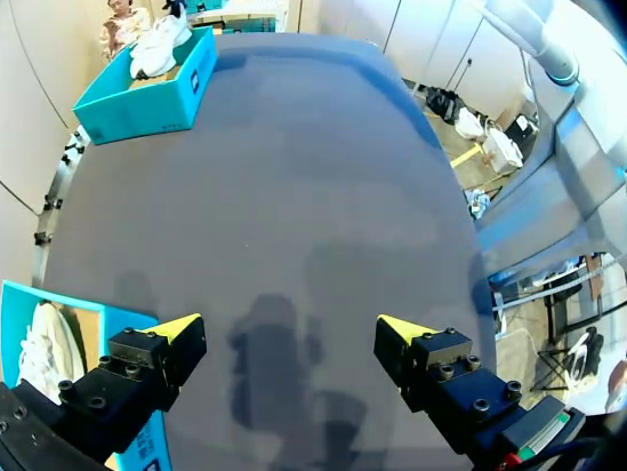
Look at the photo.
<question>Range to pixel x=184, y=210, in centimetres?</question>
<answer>about 38.4 cm</answer>
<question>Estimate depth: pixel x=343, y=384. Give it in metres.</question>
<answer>about 0.317 m</answer>
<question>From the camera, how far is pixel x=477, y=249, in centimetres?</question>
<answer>about 45.4 cm</answer>
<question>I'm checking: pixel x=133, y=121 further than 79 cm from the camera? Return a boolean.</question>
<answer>false</answer>
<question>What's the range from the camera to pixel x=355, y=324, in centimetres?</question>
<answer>about 35.7 cm</answer>
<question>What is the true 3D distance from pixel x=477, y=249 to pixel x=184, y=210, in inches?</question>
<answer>about 24.0 in</answer>
